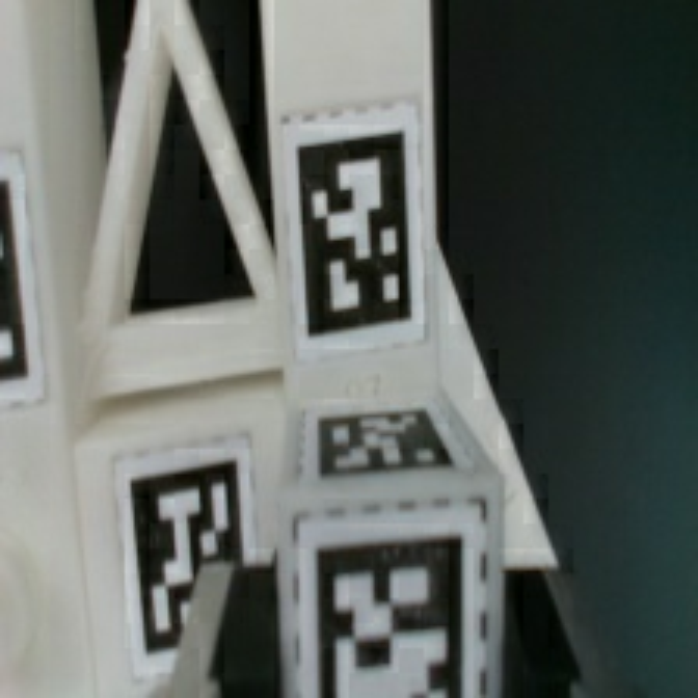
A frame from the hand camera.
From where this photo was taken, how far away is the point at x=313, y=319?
8.9 cm.
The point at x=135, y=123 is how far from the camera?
10.0 cm.
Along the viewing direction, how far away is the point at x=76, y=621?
9.2 cm.
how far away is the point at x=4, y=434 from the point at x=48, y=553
1.5 cm.
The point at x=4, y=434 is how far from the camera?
9.1 cm.
